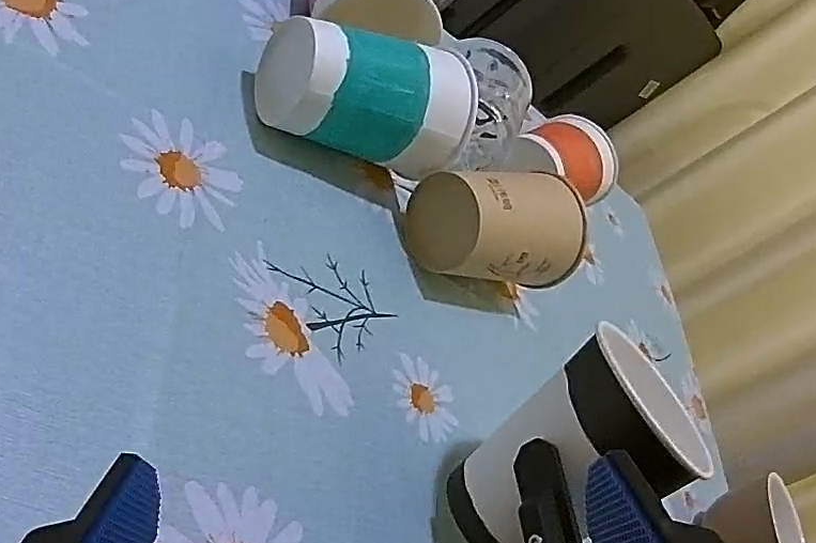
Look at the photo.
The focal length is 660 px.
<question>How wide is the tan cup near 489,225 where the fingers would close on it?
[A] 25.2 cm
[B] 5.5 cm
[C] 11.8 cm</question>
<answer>B</answer>
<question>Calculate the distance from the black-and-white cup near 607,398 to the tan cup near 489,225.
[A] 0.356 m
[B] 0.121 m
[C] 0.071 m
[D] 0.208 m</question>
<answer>B</answer>
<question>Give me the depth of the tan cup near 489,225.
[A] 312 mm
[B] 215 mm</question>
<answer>A</answer>
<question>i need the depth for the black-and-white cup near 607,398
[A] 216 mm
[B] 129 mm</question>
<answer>A</answer>
